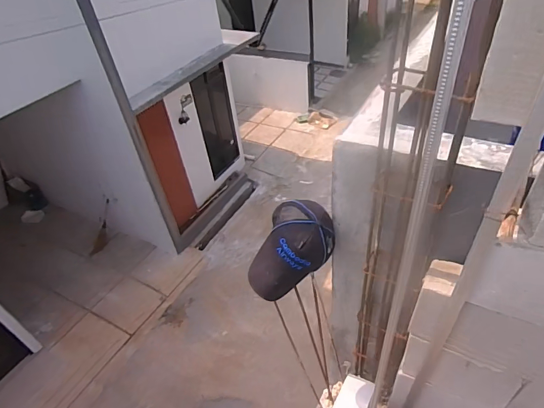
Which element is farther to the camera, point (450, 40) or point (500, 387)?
point (500, 387)

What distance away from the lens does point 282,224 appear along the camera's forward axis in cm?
98.0

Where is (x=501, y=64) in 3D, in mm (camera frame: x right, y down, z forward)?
(308, -180, 519)

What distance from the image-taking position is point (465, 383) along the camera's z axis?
0.95m

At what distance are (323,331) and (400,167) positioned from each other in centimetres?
75.1

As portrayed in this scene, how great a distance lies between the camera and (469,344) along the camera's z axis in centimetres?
85.1

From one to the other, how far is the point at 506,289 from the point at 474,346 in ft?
0.72

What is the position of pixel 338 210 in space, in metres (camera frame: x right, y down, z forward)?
(0.186, 0.023, 1.013)

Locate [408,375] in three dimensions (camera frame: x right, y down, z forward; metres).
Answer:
(0.407, 0.502, 1.049)

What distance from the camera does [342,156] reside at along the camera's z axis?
0.91 m

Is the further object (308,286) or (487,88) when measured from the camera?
(308,286)

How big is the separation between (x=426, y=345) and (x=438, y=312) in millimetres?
147

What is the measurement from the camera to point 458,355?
896mm

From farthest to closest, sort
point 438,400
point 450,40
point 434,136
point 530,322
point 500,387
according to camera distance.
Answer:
point 438,400, point 500,387, point 530,322, point 434,136, point 450,40

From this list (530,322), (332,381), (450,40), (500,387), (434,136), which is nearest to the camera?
(450,40)

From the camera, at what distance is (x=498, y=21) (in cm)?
49.8

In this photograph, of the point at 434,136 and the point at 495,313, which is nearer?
the point at 434,136

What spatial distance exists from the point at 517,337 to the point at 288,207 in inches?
23.63

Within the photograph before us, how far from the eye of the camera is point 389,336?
84.8 cm

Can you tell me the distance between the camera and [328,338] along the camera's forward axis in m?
1.37

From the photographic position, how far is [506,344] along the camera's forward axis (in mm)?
798

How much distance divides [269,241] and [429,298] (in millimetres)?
423

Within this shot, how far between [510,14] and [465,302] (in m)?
0.53
